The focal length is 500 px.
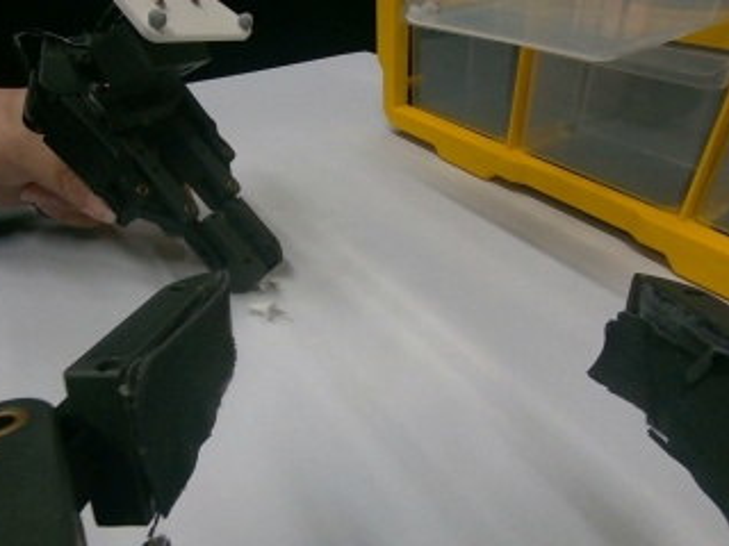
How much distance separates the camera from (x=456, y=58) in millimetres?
353

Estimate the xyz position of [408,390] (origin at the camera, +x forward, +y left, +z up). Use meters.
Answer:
(0.204, -0.018, -0.048)

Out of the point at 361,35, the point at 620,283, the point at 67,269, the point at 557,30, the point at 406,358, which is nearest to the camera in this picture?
the point at 557,30

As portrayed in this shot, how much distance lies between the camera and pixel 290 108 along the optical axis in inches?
19.83

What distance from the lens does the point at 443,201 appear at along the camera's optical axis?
331 mm

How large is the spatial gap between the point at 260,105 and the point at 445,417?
1.374ft

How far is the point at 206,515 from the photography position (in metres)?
0.167

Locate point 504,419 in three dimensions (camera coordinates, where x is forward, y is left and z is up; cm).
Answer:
(19.0, -5.4, -5.7)

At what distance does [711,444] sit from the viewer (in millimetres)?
75

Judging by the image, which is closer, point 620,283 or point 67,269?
point 620,283

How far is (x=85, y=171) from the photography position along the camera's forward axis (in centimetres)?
23.0

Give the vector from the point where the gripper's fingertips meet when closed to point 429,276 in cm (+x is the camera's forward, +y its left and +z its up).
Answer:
(15.3, -2.4, 0.5)

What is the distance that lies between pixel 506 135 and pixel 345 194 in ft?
0.387

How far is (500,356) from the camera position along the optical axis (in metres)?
0.217

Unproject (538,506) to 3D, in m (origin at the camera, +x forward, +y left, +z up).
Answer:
(0.162, -0.058, -0.077)

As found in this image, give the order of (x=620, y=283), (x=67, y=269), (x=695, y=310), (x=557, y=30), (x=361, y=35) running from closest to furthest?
(x=695, y=310) → (x=557, y=30) → (x=620, y=283) → (x=67, y=269) → (x=361, y=35)

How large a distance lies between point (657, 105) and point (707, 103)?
0.024m

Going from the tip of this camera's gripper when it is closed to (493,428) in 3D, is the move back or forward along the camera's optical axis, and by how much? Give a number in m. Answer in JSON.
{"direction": "forward", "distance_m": 0.075}

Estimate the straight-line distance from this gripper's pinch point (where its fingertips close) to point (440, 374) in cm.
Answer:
10.7

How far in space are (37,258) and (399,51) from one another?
0.966 ft

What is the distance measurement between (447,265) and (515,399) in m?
0.095

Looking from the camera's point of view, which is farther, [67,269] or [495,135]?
[495,135]

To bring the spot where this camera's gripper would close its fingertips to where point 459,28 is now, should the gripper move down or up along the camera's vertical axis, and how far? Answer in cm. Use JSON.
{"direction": "up", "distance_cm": 11.3}

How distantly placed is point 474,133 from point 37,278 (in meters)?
0.297

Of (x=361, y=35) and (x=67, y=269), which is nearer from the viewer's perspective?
(x=67, y=269)

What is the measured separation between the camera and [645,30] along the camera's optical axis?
0.555 feet

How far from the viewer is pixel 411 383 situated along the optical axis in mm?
207
